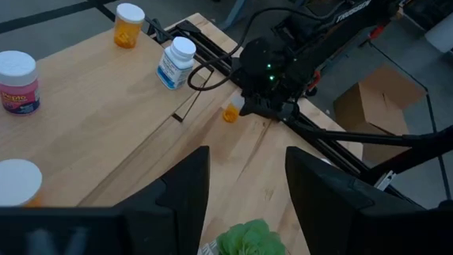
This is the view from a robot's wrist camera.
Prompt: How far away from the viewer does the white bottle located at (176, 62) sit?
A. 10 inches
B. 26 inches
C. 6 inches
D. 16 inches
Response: D

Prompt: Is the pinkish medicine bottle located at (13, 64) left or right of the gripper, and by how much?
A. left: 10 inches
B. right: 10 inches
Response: A

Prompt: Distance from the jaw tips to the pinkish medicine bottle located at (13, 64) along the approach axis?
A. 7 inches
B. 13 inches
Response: A

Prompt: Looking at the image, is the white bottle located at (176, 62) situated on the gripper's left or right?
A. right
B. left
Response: B

